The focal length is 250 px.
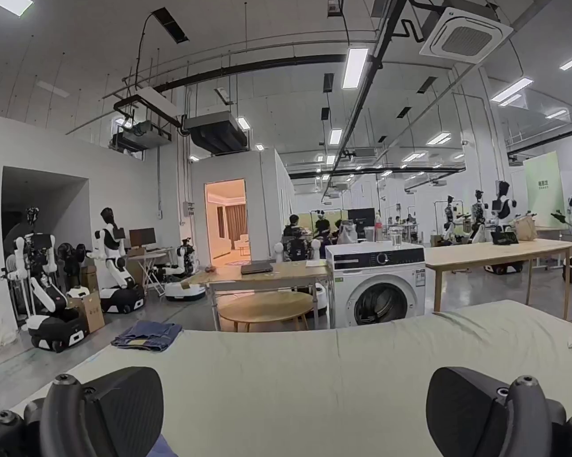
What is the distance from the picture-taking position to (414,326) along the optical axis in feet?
3.002

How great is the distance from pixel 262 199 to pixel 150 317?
166.43 inches

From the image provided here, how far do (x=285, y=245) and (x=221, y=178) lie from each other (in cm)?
418.4

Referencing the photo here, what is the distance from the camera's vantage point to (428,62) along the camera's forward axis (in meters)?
5.201

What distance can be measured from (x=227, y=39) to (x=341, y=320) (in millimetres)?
5812

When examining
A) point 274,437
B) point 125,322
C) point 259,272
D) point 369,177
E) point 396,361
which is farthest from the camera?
point 369,177

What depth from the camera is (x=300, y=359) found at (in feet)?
2.569

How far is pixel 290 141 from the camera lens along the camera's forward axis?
29.792ft

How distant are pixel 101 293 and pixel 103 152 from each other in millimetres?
3042

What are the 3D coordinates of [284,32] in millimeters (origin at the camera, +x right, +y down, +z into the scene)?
(-62, -4171, 4363)

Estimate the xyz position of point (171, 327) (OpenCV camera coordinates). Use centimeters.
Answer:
(-54.5, 45.9, 105.6)

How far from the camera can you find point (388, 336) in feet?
2.871

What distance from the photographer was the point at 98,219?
403.7cm

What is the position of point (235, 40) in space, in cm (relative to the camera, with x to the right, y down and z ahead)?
(-110.8, -413.7, 454.4)

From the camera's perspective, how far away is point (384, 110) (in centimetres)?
833.3

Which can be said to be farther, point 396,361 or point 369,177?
point 369,177

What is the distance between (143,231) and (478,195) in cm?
728.0

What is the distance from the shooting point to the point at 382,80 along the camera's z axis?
6.429 m

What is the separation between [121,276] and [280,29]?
5.457 meters

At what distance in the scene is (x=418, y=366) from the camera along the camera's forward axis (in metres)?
0.622

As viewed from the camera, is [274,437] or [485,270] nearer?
[274,437]

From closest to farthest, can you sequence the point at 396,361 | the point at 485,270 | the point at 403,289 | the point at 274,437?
the point at 274,437 < the point at 396,361 < the point at 403,289 < the point at 485,270

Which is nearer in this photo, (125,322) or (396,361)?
(396,361)
